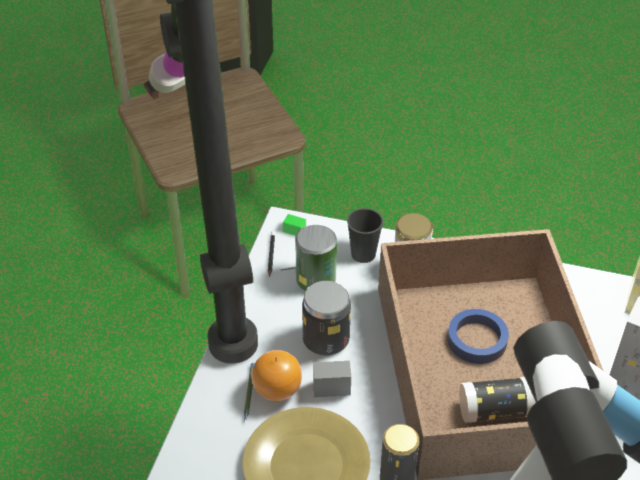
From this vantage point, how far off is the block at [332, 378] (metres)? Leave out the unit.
1.66
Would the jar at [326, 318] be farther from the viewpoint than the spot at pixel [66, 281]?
no
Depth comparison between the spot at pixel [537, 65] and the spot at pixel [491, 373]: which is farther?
spot at pixel [537, 65]
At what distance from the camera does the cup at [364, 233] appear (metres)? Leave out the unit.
1.84
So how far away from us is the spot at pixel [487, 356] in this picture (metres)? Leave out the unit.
1.73
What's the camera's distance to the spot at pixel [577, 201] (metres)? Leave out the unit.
3.38
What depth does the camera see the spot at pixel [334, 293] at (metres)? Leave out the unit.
1.71
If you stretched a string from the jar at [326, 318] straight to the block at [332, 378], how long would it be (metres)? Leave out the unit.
0.10
